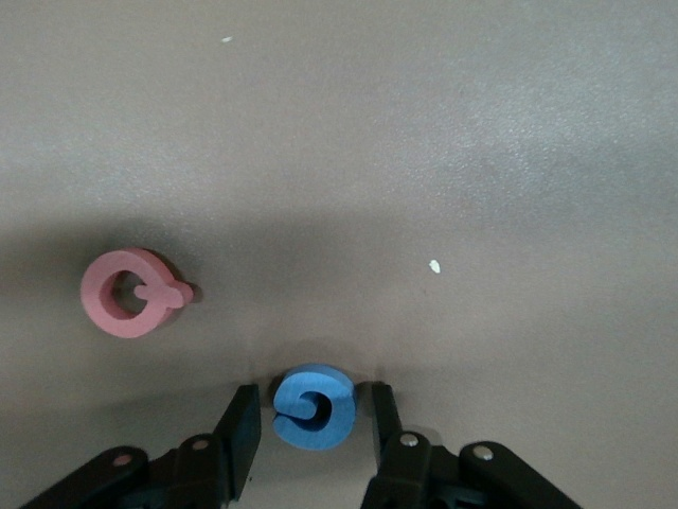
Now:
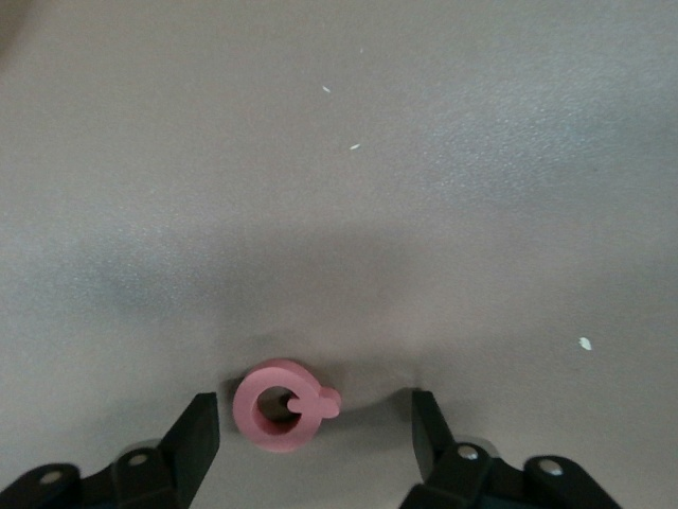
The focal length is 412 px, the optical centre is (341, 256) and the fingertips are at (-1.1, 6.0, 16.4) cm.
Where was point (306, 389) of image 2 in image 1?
[153, 276]
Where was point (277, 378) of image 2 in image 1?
[127, 262]
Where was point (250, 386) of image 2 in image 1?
[102, 264]
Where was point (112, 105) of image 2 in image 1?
out of view
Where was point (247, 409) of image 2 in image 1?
[94, 286]
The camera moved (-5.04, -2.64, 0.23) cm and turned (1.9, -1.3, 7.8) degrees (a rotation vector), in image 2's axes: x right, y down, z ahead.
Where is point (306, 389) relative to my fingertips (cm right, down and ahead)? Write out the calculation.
Match in image 1: (153, 276)
Lens distortion: small
With the camera's turn undone = (153, 276) rotated by (-1.9, 1.3, -7.8) degrees = (169, 314)
Disparity in x = 169 - 306 = -137 px
Pixels from centre = 169 - 341 = -172 px
Depth = (focal length * move right - pixels from centre * move ahead) / disparity = (412 * (-5.04) - (-172) * 0.23) / (-137) = (-2076.48 - (-39.56)) / (-137) = -2036.92 / (-137) = 14.9 cm
Right of the camera = (x - centre x) * depth / focal length = (306 - 341) * 14.9 / 412 = -1.3 cm
Down from the camera = (y - centre y) * depth / focal length = (389 - 256) * 14.9 / 412 = 4.8 cm
From the fingertips = (right, down, depth) - fingertips = (-1.3, 4.8, 14.9) - (-1.1, 6.0, 16.4) = (-0.2, -1.2, -1.5) cm
Would the fingertips close on that exact spot? maybe
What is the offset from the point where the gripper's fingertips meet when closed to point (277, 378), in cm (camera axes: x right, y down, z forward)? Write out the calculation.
Match in image 1: (127, 262)
Lens distortion: small
With the camera's turn undone = (127, 262) rotated by (-1.9, 1.3, -7.8) degrees = (142, 304)
Disparity in x = 142 - 277 = -135 px
Pixels from centre = 142 - 341 = -199 px
Depth = (focal length * move right - pixels from centre * move ahead) / disparity = (412 * (-5.04) - (-199) * 0.23) / (-135) = (-2076.48 - (-45.77)) / (-135) = -2030.71 / (-135) = 15.0 cm
Right of the camera = (x - centre x) * depth / focal length = (277 - 341) * 15.0 / 412 = -2.3 cm
Down from the camera = (y - centre y) * depth / focal length = (378 - 256) * 15.0 / 412 = 4.4 cm
From the fingertips = (right, down, depth) - fingertips = (-2.3, 4.4, 15.0) - (-1.1, 6.0, 16.4) = (-1.2, -1.6, -1.4) cm
Would the fingertips close on that exact spot? maybe
